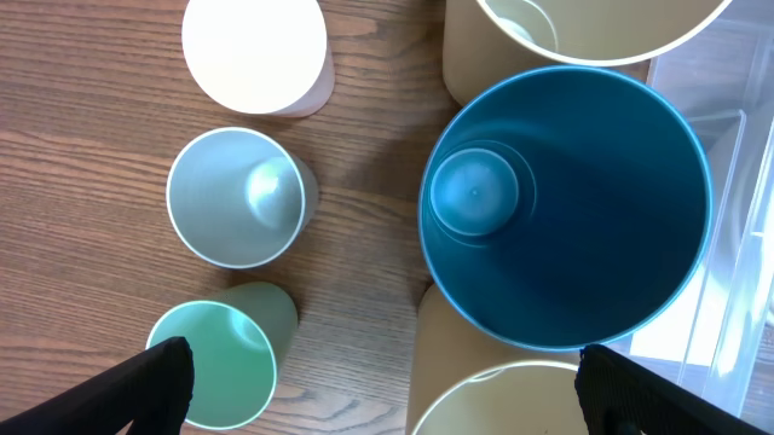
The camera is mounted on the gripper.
With image rows numbered from the top starting at zero, is the row number of the mint cup located at (237, 326) larger than that of the big blue cup located at (565, 197)?
Answer: Yes.
Suppose the image is mirrored across its vertical midline. Is the mint cup located at (237, 326) then left or right of centre?
Answer: Right.
To approach the mint cup located at (237, 326) from the side away from the big blue cup located at (565, 197), do I come in from the right or left, in the camera view?
Answer: Left.
